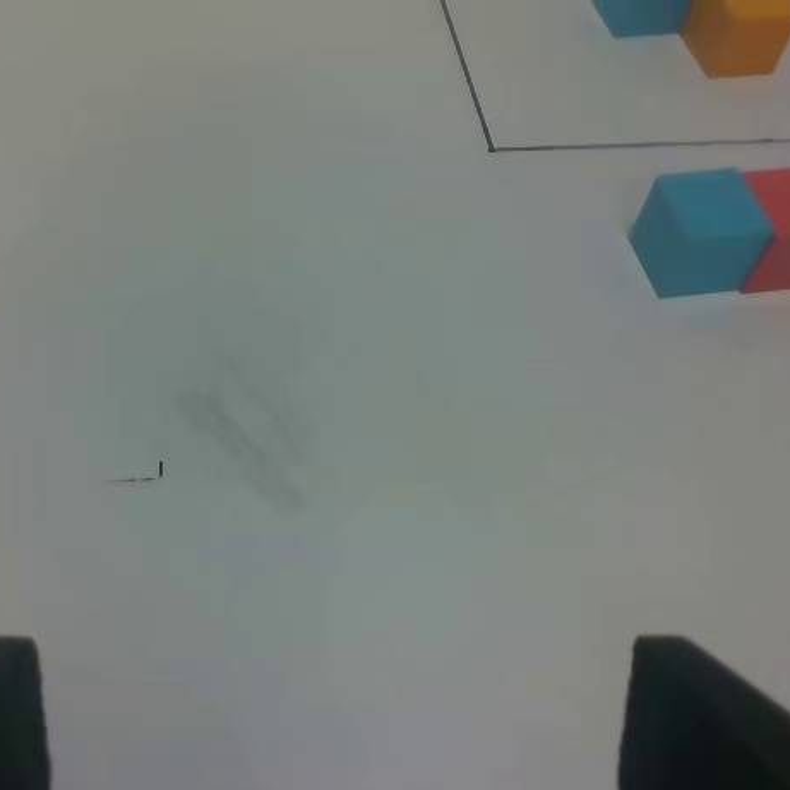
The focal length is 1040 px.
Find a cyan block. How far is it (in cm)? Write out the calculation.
Pixel: (701, 235)
Edges: (631, 240), (772, 224)
Size in the image = sqrt((772 - 631)^2 + (240 - 224)^2) = 142 px
True size ≈ 5.8 cm
Depth = focal length * true size / size in the image = 1040 * 5.8 / 142 = 42.5 cm
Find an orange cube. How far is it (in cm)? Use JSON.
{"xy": [739, 38], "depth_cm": 53.4}
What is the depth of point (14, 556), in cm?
36.9
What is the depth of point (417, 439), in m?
0.406
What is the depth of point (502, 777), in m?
0.334
